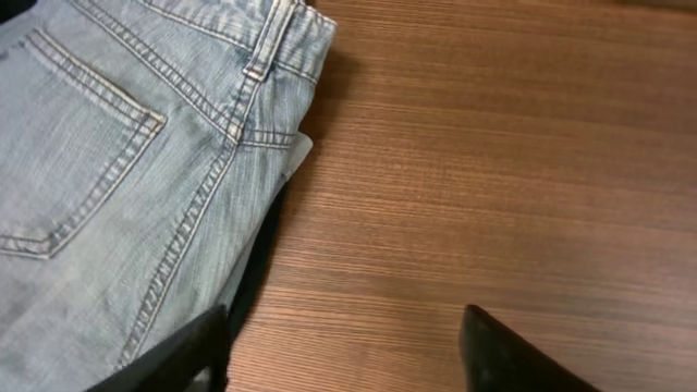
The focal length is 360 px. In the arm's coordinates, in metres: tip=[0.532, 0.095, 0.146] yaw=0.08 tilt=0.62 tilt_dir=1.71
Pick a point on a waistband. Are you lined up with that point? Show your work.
Waistband: at (279, 28)
Spot straight below the gripper: (357, 281)
Error right in the picture ~ -0.044 m
Error up in the picture ~ 0.145 m
Picture right, in the arm's axes = (cos(yaw), sin(yaw)) = (cos(0.08), sin(0.08)) = (0.997, 0.080)
Picture up, in the arm's axes = (-sin(yaw), cos(yaw)) = (-0.080, 0.997)
Move = error right * picture right + error up * picture up = -0.044 * (0.997, 0.080) + 0.145 * (-0.080, 0.997) = (-0.055, 0.141) m
Goal = tip + move = (0.532, 0.095) + (-0.055, 0.141) = (0.477, 0.236) m
Length of the move = sqrt((-0.055)**2 + 0.141**2) = 0.151 m
Lined up (within 0.02 m)? 0.151 >= 0.02, so no
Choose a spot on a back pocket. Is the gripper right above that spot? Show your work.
Back pocket: at (78, 131)
Spot straight below the gripper: (357, 281)
Error right in the picture ~ -0.165 m
Error up in the picture ~ 0.090 m
Picture right, in the arm's axes = (cos(yaw), sin(yaw)) = (cos(0.08), sin(0.08)) = (0.997, 0.080)
Picture up, in the arm's axes = (-sin(yaw), cos(yaw)) = (-0.080, 0.997)
Move = error right * picture right + error up * picture up = -0.165 * (0.997, 0.080) + 0.090 * (-0.080, 0.997) = (-0.172, 0.077) m
Goal = tip + move = (0.532, 0.095) + (-0.172, 0.077) = (0.360, 0.172) m
Length of the move = sqrt((-0.172)**2 + 0.077**2) = 0.188 m
Lined up (within 0.02 m)? 0.188 >= 0.02, so no
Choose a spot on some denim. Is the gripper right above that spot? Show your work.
Denim: at (158, 87)
Spot straight below the gripper: (357, 281)
Error right in the picture ~ -0.120 m
Error up in the picture ~ 0.117 m
Picture right, in the arm's axes = (cos(yaw), sin(yaw)) = (cos(0.08), sin(0.08)) = (0.997, 0.080)
Picture up, in the arm's axes = (-sin(yaw), cos(yaw)) = (-0.080, 0.997)
Move = error right * picture right + error up * picture up = -0.120 * (0.997, 0.080) + 0.117 * (-0.080, 0.997) = (-0.129, 0.107) m
Goal = tip + move = (0.532, 0.095) + (-0.129, 0.107) = (0.403, 0.202) m
Length of the move = sqrt((-0.129)**2 + 0.107**2) = 0.168 m
Lined up (within 0.02 m)? 0.168 >= 0.02, so no
